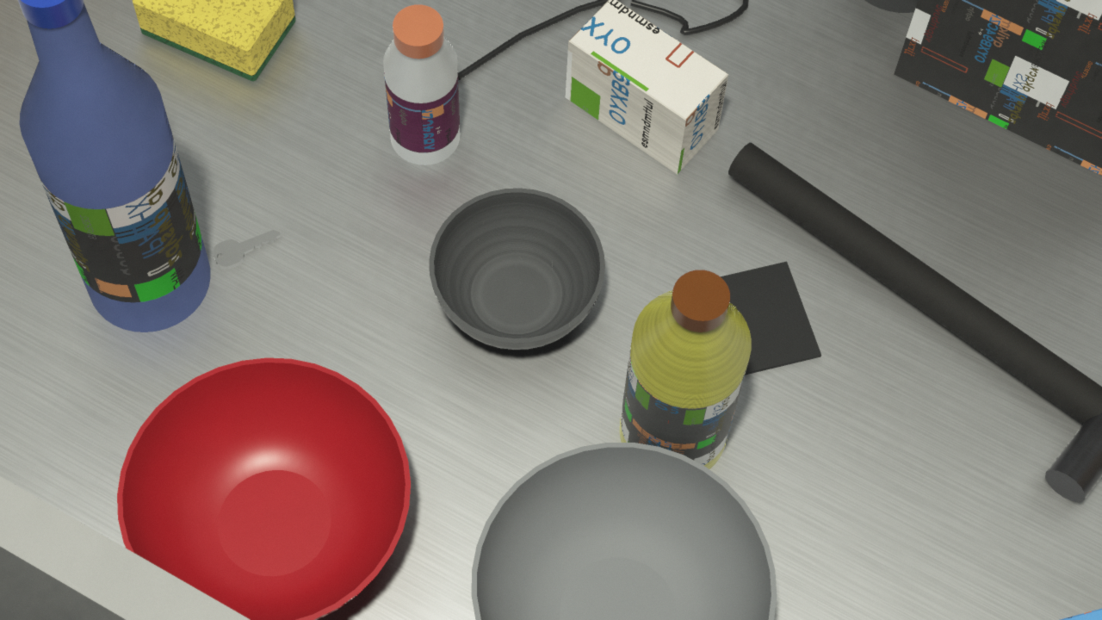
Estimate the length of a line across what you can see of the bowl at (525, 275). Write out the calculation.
True size ~ 10.2 cm
Opposite edges: (458, 208), (575, 325)
Apparent size = sqrt((575 - 458)**2 + (325 - 208)**2) = 165 px
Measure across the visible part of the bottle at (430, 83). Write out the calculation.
True size ~ 4.3 cm
Opposite edges: (386, 87), (457, 82)
Apparent size = sqrt((457 - 386)**2 + (87 - 82)**2) = 71 px
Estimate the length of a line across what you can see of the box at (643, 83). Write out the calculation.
True size ~ 11.2 cm
Opposite edges: (574, 36), (715, 132)
Apparent size = sqrt((715 - 574)**2 + (132 - 36)**2) = 171 px
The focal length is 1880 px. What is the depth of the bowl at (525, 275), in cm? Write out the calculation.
Depth = focal length * true size / apparent size = 1880 * 10.2 / 165 = 116.2 cm
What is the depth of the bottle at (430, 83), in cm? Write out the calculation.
Depth = focal length * true size / apparent size = 1880 * 4.3 / 71 = 113.9 cm
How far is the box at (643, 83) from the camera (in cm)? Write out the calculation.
Depth = focal length * true size / apparent size = 1880 * 11.2 / 171 = 123.1 cm
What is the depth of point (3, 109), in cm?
122.1
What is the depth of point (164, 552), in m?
1.061
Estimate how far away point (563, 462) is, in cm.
106.1
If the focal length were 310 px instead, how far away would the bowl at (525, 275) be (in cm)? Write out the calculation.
Depth = focal length * true size / apparent size = 310 * 10.2 / 165 = 19.2 cm
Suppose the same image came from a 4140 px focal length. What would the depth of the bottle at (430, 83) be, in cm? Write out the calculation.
Depth = focal length * true size / apparent size = 4140 * 4.3 / 71 = 250.7 cm
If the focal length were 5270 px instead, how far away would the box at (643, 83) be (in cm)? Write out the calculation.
Depth = focal length * true size / apparent size = 5270 * 11.2 / 171 = 345.2 cm
